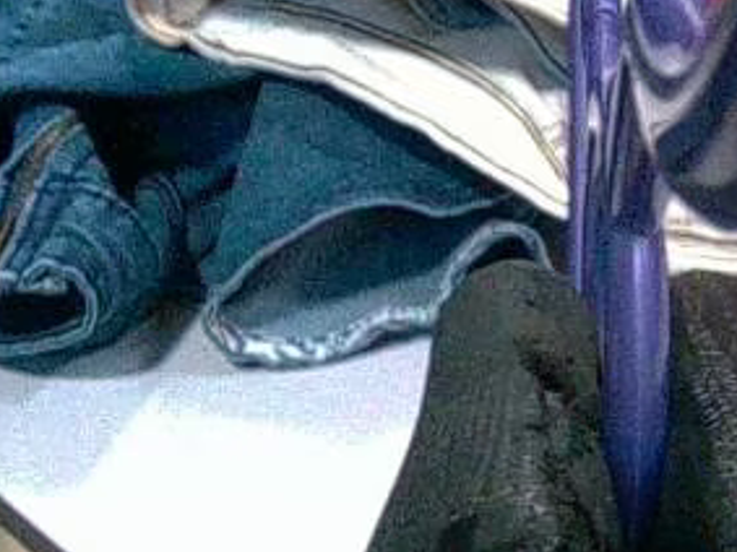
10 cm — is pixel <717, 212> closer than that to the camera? yes
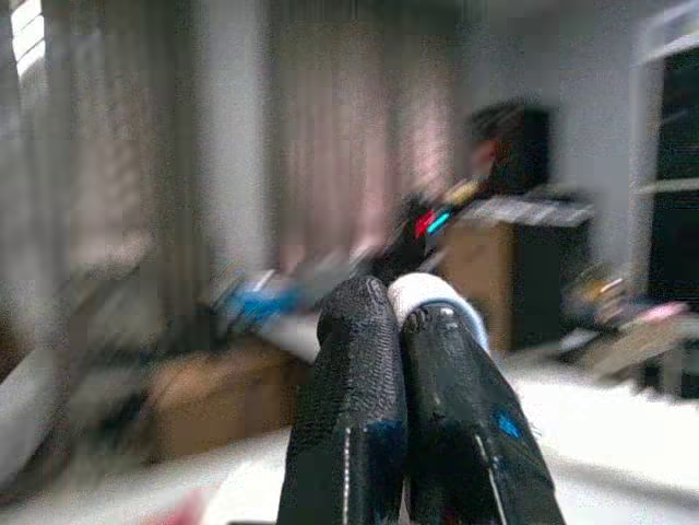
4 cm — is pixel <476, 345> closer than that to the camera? no
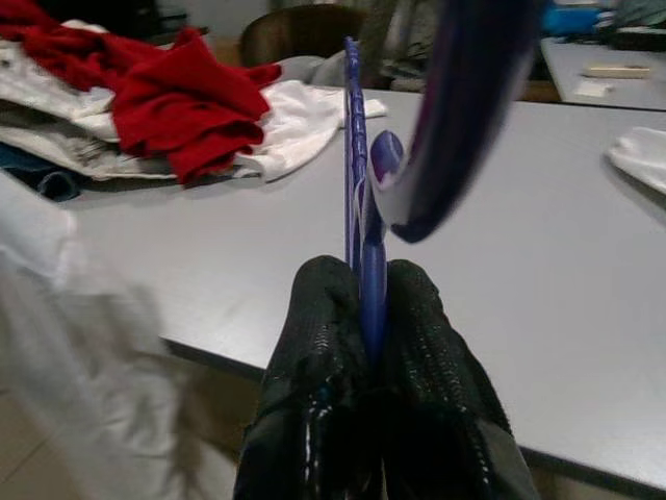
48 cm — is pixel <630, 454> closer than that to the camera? yes
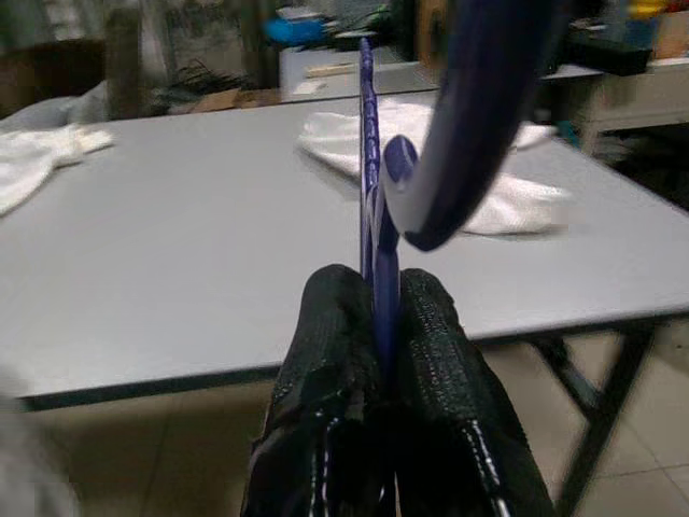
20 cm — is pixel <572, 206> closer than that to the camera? no
